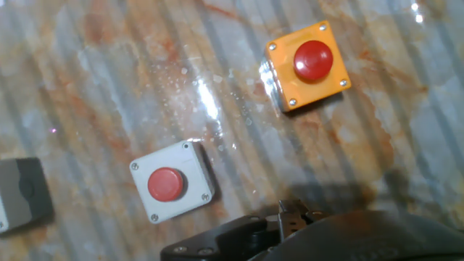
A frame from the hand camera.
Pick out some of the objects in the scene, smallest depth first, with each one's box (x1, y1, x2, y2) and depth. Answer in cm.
1. yellow push button box: [266, 21, 351, 112]; 33.6 cm
2. gray plastic box: [0, 158, 53, 233]; 37.5 cm

